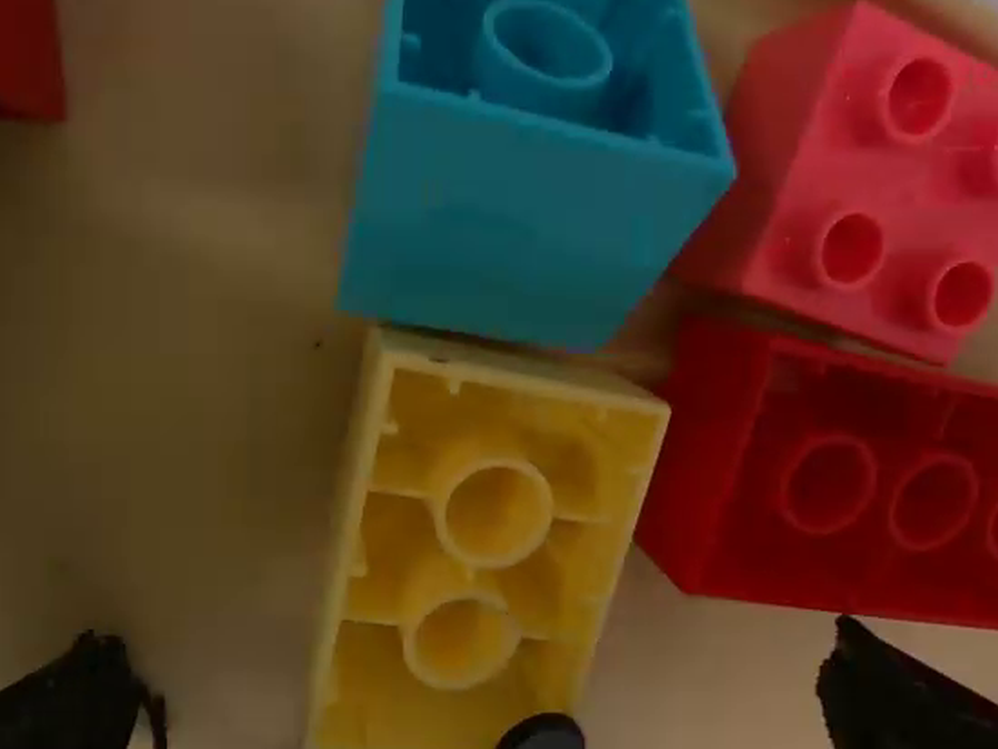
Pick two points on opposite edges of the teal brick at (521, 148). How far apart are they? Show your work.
Physical size ≈ 3.2 cm
Endpoints: (369, 124), (730, 181)
Size in pixels = √((730 − 369)² + (181 − 124)²) = 365 px
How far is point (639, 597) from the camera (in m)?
0.113
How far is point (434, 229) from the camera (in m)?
0.068
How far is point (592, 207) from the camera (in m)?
0.066
